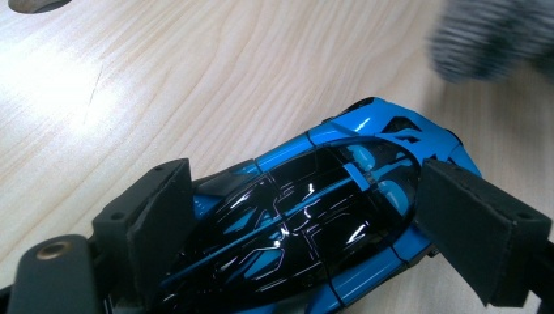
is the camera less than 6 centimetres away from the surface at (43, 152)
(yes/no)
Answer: no
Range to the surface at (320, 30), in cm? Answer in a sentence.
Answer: The distance from the camera to the surface at (320, 30) comes out to 19.4 centimetres.
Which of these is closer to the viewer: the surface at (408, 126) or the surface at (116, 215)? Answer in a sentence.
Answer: Out of the surface at (408, 126) and the surface at (116, 215), closest to the camera is the surface at (116, 215).
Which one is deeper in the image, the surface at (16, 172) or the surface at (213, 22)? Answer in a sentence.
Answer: Of the two, the surface at (213, 22) and the surface at (16, 172), the farther is the surface at (213, 22).
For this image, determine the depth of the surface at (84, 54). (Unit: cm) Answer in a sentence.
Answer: From the viewpoint of this photo, the surface at (84, 54) is 18.2 centimetres away.
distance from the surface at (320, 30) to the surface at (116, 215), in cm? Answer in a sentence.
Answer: The straight-line distance between the surface at (320, 30) and the surface at (116, 215) is 17.7 centimetres.
